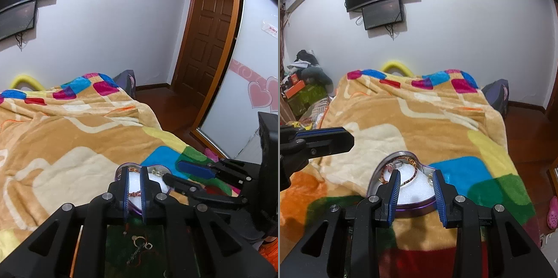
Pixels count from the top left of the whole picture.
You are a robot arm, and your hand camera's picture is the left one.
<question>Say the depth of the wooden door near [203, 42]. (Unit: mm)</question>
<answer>1240 millimetres</answer>
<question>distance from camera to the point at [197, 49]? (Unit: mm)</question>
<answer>1370 millimetres</answer>
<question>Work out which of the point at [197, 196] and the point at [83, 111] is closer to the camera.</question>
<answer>The point at [197, 196]</answer>
